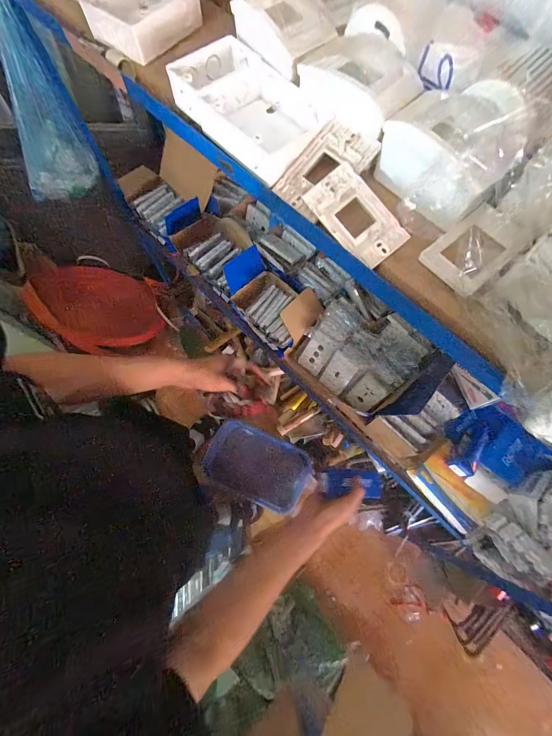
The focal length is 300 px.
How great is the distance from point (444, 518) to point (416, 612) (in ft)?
2.885

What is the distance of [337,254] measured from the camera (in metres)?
0.351

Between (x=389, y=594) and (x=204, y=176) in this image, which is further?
(x=389, y=594)

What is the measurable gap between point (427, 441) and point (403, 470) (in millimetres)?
97

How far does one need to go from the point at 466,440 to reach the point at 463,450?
2.6 centimetres

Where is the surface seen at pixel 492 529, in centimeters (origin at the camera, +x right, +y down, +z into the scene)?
(49.1, 36.8, 66.0)

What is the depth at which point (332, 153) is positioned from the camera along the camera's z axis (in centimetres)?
36.5

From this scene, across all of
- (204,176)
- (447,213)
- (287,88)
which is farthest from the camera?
(204,176)

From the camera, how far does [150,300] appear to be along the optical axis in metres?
1.432

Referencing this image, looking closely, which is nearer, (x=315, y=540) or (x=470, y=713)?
(x=315, y=540)

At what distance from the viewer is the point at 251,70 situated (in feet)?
1.316

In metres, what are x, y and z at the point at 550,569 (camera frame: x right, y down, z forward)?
(0.565, 0.417, 0.596)

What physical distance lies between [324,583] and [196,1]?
5.782 feet

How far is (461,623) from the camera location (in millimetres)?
1102

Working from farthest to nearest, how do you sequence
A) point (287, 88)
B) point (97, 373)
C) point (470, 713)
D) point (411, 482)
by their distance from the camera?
point (470, 713), point (411, 482), point (97, 373), point (287, 88)

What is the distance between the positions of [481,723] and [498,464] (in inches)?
51.19

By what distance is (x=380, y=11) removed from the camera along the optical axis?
33.9cm

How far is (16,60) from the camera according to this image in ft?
2.136

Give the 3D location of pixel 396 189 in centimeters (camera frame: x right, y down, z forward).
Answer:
(14.5, -21.2, 36.9)

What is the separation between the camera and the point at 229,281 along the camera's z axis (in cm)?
90.2

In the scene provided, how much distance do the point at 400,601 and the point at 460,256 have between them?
4.699ft

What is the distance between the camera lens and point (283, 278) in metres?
0.882
